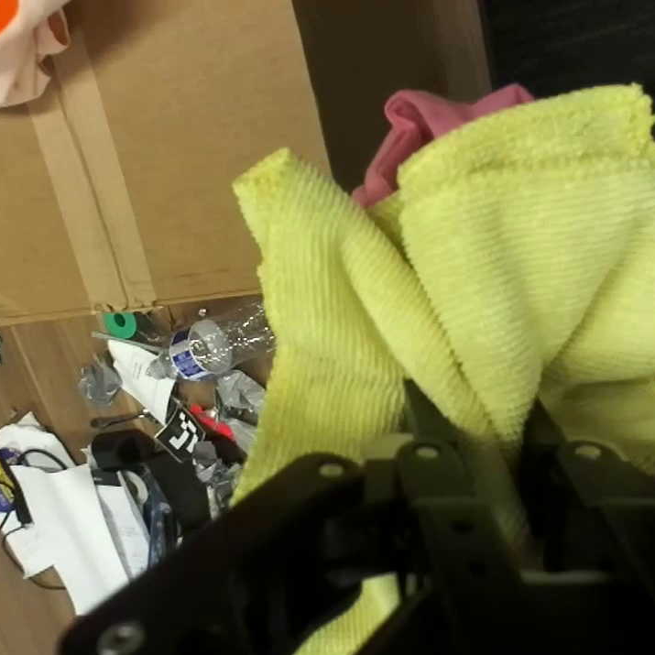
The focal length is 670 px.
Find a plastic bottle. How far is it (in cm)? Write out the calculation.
Location: (229, 337)
Endpoints: (199, 320), (218, 374)
Size in pixels = sqrt((218 - 199)^2 + (374 - 320)^2) = 57 px
True size: about 6.6 cm
Distance from the camera = focal length * true size / size in pixels = 670 * 6.6 / 57 = 77.6 cm
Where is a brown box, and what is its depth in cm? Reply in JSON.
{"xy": [78, 180], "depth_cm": 45.9}
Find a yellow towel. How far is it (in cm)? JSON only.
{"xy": [502, 289], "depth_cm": 14.0}
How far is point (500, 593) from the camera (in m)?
0.083
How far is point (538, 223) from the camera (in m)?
0.140
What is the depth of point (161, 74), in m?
0.402
